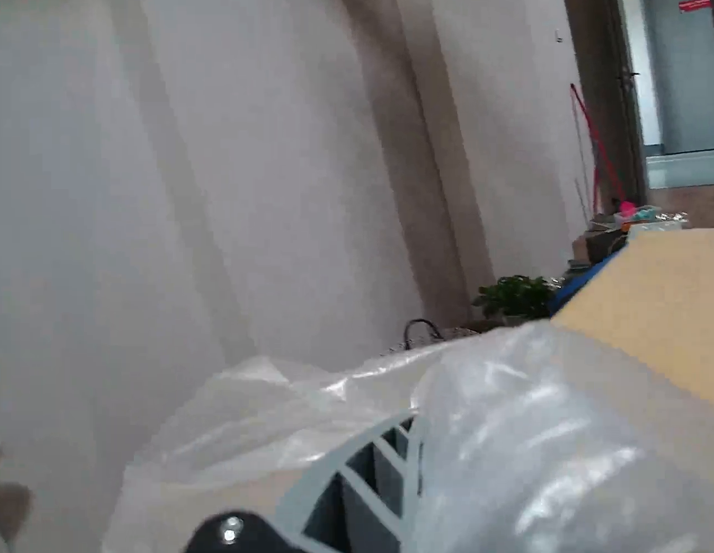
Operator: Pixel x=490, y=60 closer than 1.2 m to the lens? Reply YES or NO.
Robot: NO.
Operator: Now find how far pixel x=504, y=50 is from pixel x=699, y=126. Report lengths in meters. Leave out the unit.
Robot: 4.28
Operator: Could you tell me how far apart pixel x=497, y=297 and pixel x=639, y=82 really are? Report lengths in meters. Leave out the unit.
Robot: 4.86
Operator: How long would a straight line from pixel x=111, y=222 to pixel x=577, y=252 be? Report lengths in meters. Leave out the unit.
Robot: 2.73
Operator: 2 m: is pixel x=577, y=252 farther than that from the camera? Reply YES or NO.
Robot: YES.
